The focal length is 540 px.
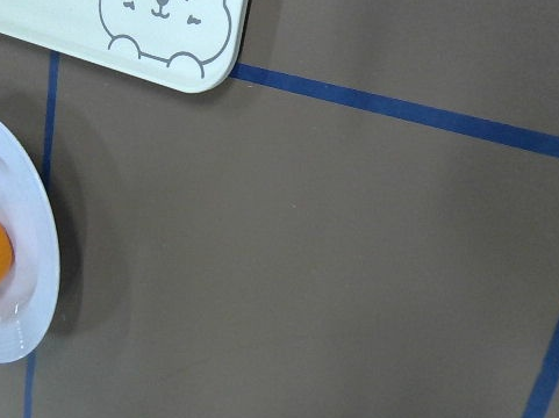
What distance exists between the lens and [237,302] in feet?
1.225

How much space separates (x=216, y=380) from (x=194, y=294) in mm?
65

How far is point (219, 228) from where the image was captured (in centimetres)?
37.1

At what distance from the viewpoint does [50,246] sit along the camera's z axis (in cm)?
41.0

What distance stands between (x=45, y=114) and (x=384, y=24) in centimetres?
28.8

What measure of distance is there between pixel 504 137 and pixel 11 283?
1.370ft

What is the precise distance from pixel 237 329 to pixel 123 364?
0.408 ft

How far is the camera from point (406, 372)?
319mm

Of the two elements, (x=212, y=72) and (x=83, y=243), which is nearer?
(x=212, y=72)

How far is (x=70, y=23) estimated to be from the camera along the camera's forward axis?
40.5 centimetres

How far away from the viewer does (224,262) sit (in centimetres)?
37.3

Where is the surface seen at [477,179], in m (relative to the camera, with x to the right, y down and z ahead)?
(0.104, -0.016, 0.281)

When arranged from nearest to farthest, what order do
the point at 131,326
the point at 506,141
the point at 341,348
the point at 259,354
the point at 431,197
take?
the point at 506,141
the point at 431,197
the point at 341,348
the point at 259,354
the point at 131,326

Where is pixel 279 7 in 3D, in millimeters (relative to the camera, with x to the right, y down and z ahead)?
(0, -121, 322)

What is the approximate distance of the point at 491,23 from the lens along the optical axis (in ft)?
0.873

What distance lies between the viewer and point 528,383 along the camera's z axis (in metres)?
0.284

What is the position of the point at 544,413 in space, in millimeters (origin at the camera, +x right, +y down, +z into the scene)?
(141, 109, 283)

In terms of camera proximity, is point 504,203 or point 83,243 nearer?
point 504,203

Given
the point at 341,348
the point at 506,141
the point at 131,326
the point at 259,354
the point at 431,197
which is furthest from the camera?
the point at 131,326

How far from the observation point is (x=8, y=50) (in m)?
0.449

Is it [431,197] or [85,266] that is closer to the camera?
[431,197]

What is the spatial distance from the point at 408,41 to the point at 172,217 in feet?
0.668

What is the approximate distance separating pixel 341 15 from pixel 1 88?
314mm
